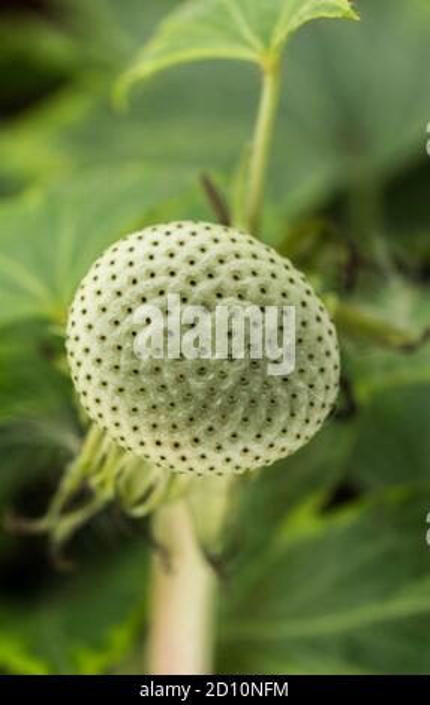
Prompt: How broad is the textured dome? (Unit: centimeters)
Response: 1.0

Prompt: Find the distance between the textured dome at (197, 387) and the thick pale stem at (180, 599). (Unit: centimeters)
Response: 2.9

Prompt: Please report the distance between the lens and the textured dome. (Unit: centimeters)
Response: 6.5

